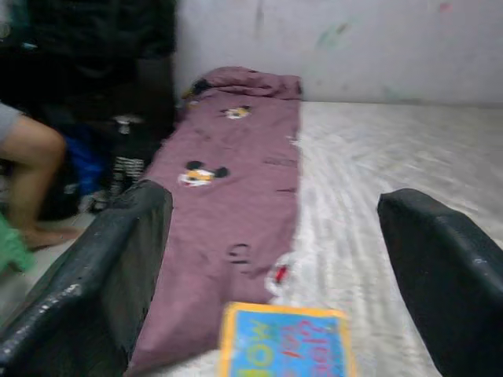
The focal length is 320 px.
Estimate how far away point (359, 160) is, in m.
0.959
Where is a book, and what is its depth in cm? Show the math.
Pixel: (282, 345)
Opposite edges: (220, 339), (350, 339)
Size in the image = 350 - 220 = 130 px
Real size ≈ 18.8 cm
Depth = focal length · real size / size in the image = 320 · 18.8 / 130 = 46.3 cm
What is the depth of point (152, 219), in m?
0.080
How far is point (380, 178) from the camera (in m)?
0.868
